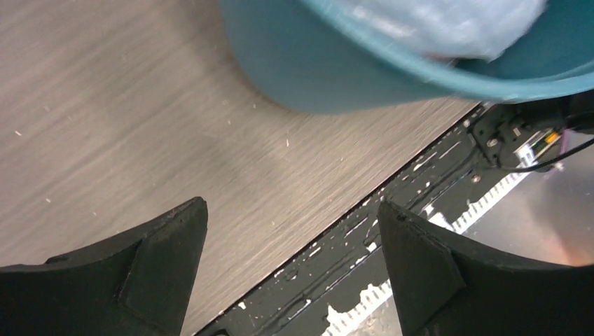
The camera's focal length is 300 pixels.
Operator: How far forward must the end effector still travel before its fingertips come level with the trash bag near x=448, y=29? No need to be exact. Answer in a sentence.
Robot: Counting only the direction the gripper points, the trash bag near x=448, y=29 is ahead of the jaw tips by 4 centimetres.
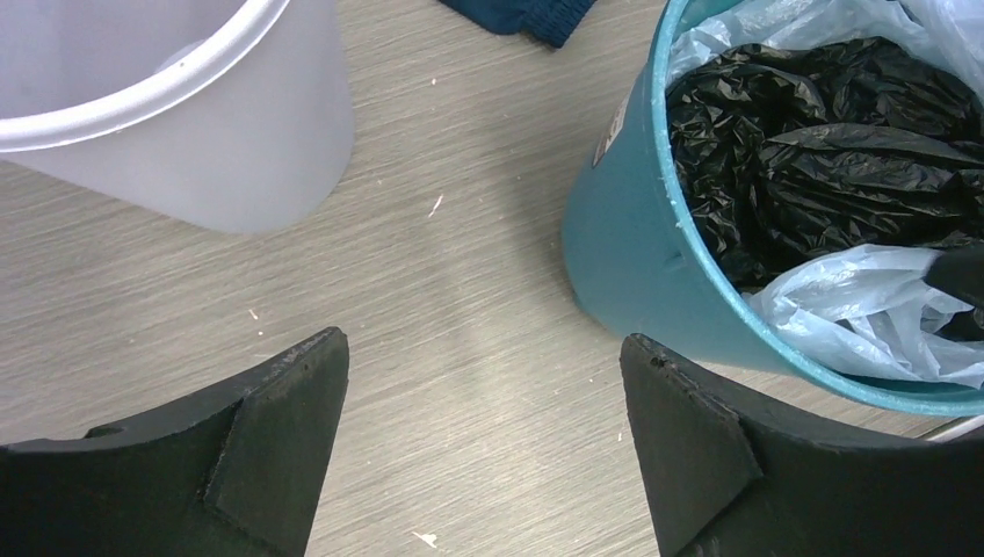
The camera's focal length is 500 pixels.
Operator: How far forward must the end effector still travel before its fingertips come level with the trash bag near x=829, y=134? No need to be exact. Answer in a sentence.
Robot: Counting only the direction the gripper points, the trash bag near x=829, y=134 is ahead of the jaw tips by 13 centimetres.
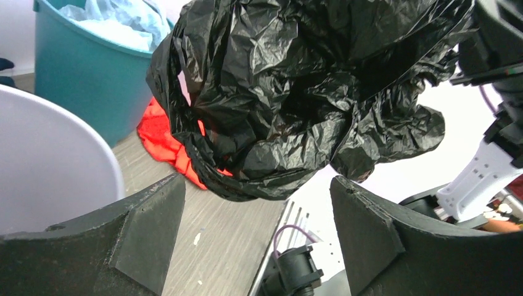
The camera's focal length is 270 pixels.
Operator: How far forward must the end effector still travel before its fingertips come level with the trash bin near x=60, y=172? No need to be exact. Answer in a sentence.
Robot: Counting only the direction the gripper points, the trash bin near x=60, y=172 is ahead of the jaw tips by 9 centimetres.
